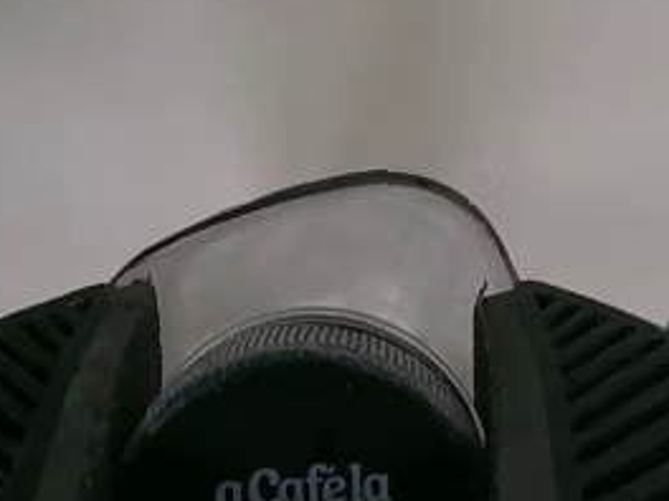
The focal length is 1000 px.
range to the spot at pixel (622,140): 317 mm
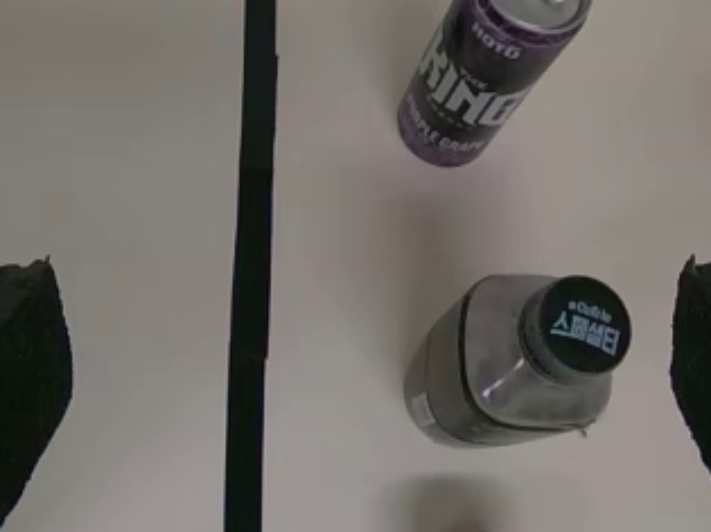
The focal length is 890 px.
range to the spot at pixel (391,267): 495 mm
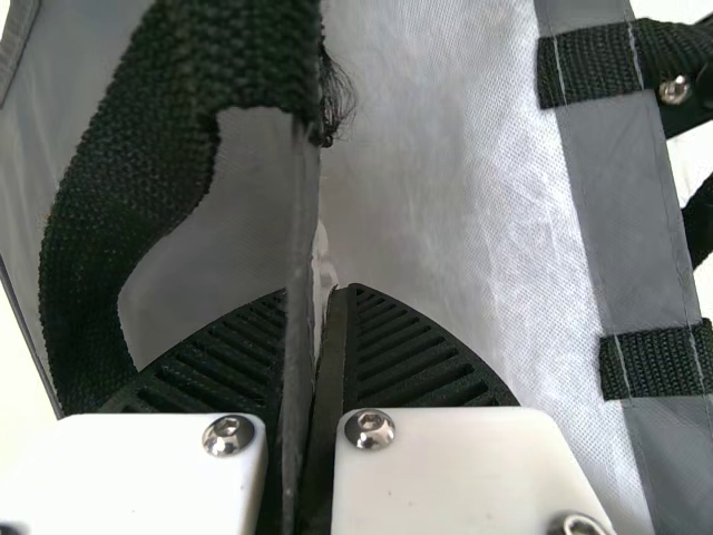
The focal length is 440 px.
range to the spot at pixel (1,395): 363 mm
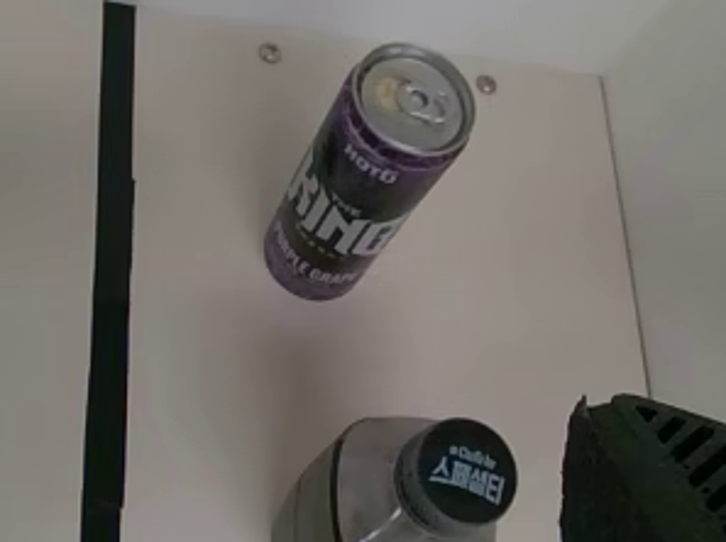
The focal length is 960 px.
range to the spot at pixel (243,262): 520 mm
